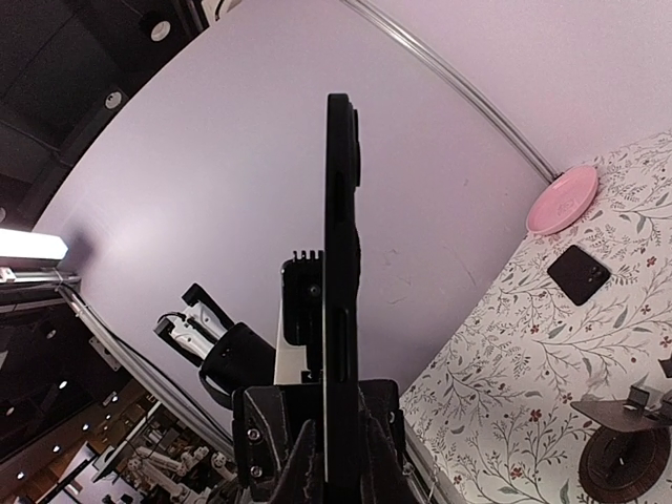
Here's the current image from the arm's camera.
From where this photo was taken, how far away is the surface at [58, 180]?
211.9 centimetres

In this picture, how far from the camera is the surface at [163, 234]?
73.4 centimetres

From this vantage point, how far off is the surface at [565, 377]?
35.9 centimetres

